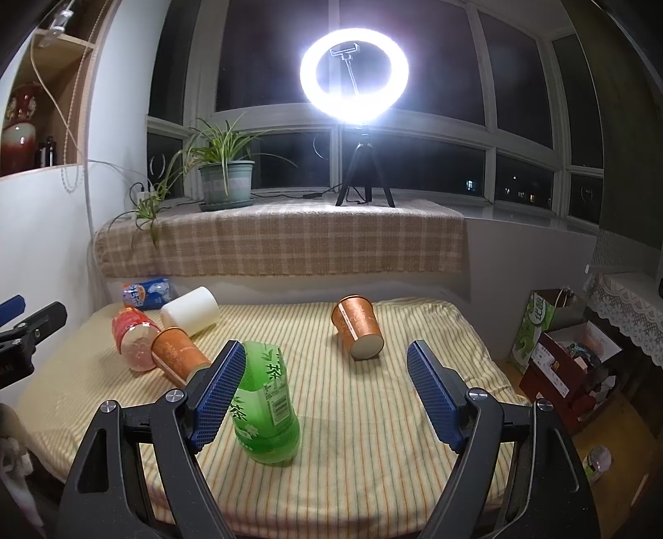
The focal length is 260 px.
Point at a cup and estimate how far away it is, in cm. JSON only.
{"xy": [353, 317], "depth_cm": 36.5}
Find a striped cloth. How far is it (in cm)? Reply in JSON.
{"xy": [369, 470], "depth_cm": 19.1}
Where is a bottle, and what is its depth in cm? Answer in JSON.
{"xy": [265, 421], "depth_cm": 17.7}
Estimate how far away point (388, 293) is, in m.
0.54
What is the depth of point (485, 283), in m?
0.55
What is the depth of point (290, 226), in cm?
48.2
